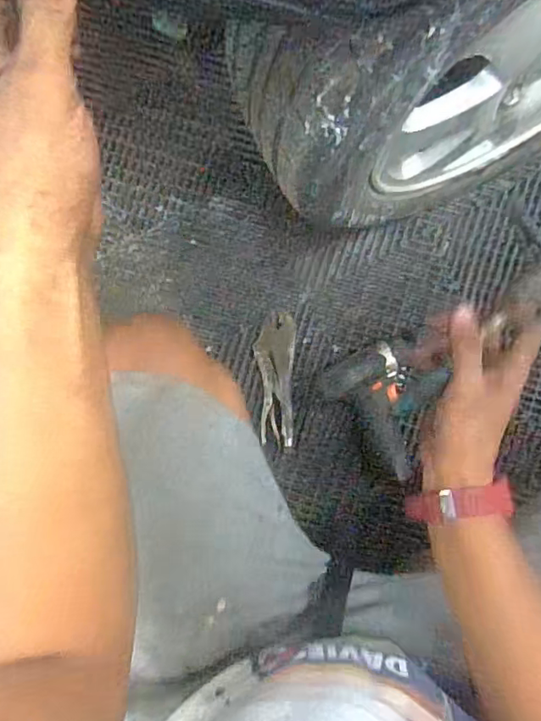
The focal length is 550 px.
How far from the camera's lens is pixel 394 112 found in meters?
0.449

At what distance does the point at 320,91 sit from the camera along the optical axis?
44.1 cm

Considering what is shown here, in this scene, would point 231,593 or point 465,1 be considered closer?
point 465,1

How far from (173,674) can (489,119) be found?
648 mm

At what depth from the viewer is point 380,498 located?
771 millimetres

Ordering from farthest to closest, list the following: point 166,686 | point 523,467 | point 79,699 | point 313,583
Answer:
1. point 523,467
2. point 313,583
3. point 166,686
4. point 79,699

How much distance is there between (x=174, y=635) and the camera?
44.8cm

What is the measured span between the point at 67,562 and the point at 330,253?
0.646 metres

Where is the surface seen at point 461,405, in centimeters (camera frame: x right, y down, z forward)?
(14.3, 3.4, 40.6)

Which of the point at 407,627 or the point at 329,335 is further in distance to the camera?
the point at 329,335

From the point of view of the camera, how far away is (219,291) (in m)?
0.854

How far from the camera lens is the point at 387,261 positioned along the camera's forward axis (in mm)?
843

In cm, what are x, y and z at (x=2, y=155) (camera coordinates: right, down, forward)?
(-11.1, -8.5, 23.5)

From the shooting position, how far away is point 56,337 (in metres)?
0.274

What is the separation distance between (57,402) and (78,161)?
0.383 feet

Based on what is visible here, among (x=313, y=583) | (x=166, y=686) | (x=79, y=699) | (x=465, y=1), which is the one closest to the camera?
(x=79, y=699)

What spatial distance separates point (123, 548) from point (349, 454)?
20.37 inches

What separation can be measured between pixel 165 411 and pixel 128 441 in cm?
4.0

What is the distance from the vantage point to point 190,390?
1.607ft

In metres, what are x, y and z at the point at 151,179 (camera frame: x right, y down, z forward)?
(-0.183, -0.277, 0.865)

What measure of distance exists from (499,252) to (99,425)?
0.705 m

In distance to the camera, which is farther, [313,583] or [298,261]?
[298,261]

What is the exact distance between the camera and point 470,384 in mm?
402
